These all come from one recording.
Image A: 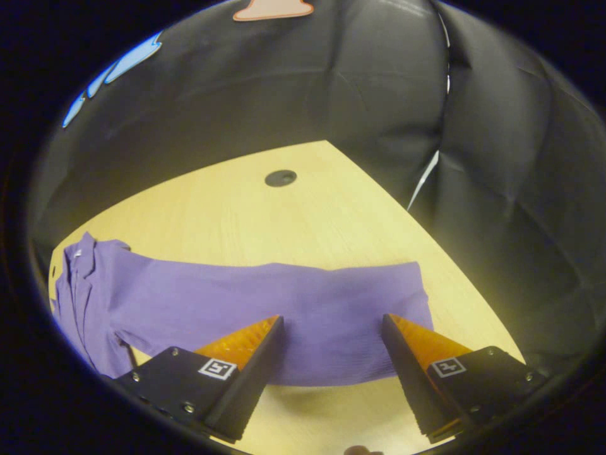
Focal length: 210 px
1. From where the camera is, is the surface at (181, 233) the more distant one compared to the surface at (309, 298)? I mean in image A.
yes
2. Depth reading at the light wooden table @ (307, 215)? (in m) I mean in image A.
about 0.253 meters
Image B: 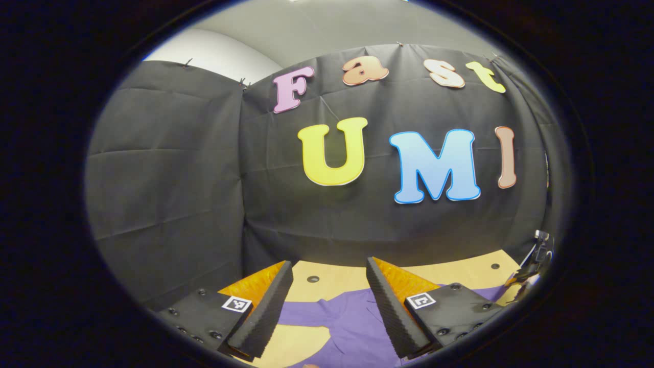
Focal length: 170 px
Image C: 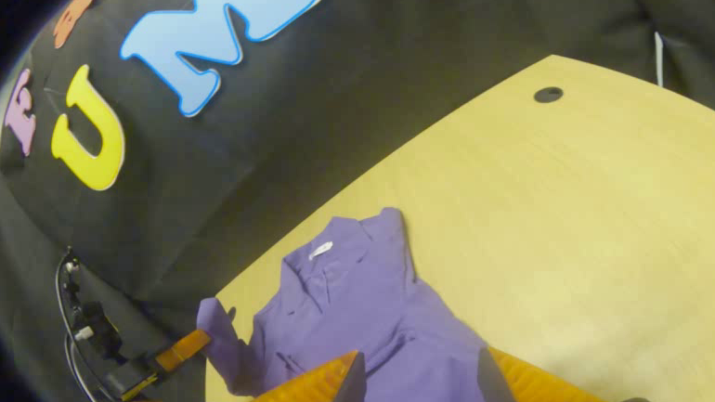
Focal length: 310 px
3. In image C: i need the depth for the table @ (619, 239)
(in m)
about 0.199 meters
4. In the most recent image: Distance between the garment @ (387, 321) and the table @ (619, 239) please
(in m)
about 0.273 meters
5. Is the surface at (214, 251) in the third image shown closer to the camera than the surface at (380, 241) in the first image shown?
no
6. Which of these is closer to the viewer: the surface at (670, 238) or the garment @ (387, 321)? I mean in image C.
the surface at (670, 238)
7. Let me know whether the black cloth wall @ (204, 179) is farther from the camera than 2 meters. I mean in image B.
no
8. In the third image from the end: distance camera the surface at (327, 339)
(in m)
about 0.131 meters
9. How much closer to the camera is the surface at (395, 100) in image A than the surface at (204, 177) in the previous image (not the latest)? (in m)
0.494 meters
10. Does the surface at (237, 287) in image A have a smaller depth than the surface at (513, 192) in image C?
yes
